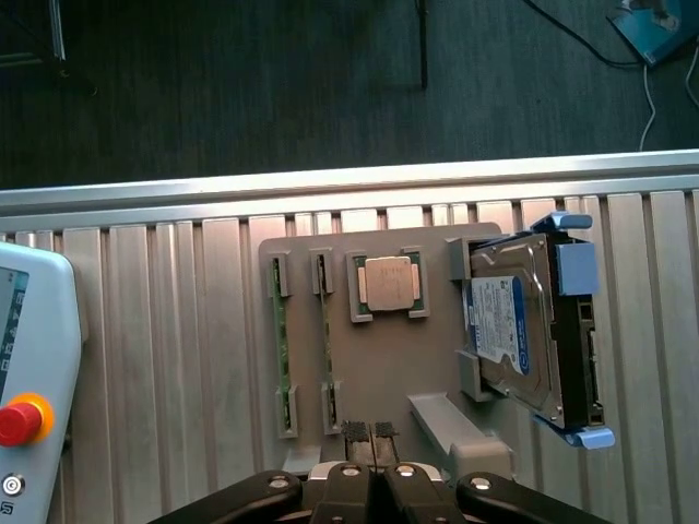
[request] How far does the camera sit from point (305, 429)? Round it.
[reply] 35 centimetres
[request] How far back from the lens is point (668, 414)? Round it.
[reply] 38 centimetres
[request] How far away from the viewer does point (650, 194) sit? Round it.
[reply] 39 centimetres
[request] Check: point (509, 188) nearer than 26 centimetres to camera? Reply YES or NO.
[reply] NO
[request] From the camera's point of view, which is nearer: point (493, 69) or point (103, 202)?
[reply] point (103, 202)
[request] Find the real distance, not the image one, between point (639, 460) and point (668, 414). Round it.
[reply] 5 centimetres
